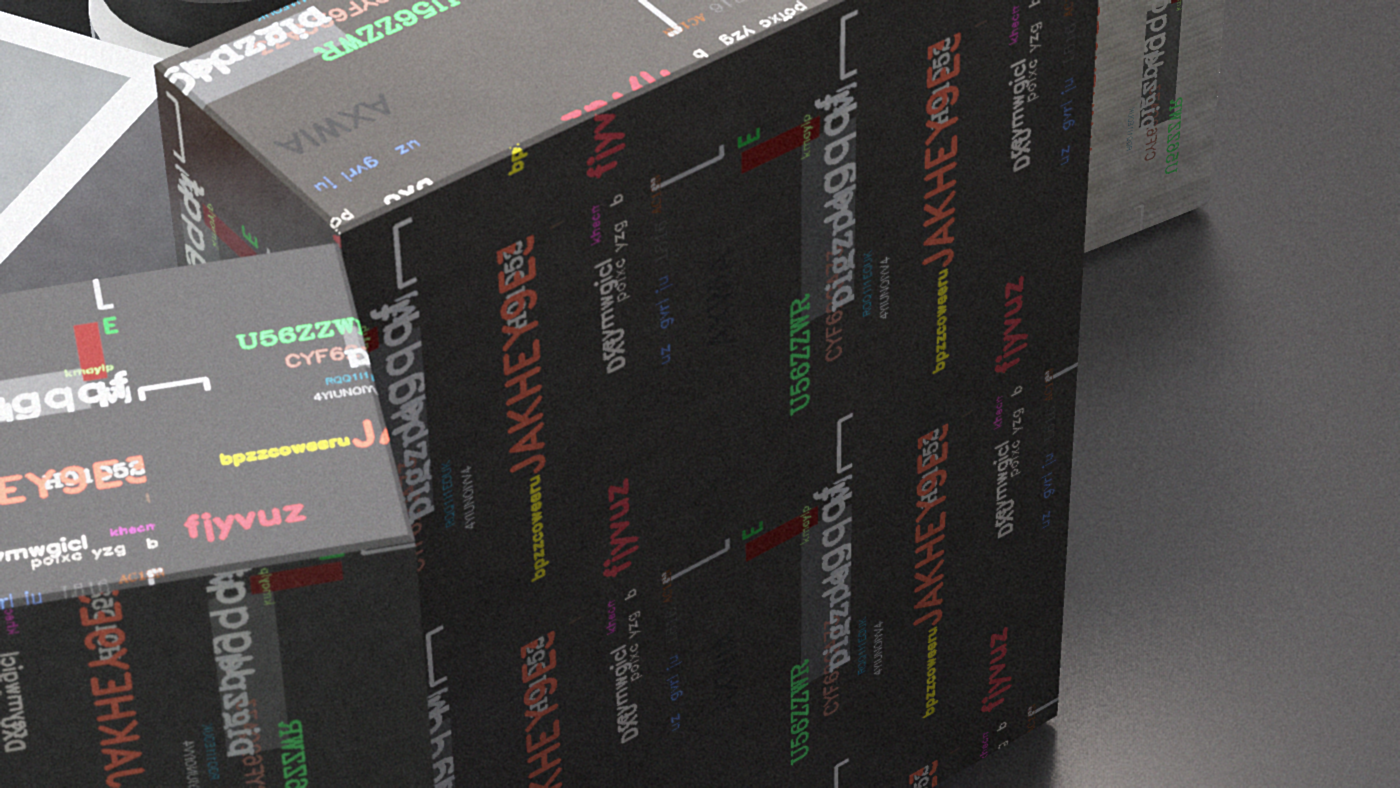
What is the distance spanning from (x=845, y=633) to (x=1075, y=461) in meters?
0.138

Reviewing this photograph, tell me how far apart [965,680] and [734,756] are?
5.9cm

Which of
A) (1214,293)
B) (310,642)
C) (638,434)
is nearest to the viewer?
(310,642)

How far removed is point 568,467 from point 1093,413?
0.239 m

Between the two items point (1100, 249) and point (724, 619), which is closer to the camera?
point (724, 619)

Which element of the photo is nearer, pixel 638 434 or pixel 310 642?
pixel 310 642

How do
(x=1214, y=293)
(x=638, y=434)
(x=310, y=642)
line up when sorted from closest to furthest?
(x=310, y=642), (x=638, y=434), (x=1214, y=293)

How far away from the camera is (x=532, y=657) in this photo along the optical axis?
0.748m

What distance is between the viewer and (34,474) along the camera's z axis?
613 mm

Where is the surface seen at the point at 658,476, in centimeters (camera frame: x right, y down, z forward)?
(-0.7, 1.4, 74.3)

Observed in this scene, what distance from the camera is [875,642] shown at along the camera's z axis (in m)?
0.811

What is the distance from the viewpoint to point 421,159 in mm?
674

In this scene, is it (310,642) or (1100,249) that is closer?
(310,642)

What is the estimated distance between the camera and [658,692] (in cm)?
77.7

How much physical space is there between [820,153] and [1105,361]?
242 millimetres

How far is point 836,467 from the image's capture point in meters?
0.774

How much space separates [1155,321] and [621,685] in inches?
9.30

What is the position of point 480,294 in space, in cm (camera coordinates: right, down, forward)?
(-3.6, -1.6, 68.9)

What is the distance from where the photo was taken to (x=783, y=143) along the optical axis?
715 mm

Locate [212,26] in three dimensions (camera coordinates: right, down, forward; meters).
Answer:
(-0.096, -0.072, 0.838)

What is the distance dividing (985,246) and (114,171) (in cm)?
17.5

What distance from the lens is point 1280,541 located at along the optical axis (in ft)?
2.975

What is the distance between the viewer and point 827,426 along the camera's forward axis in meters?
0.765
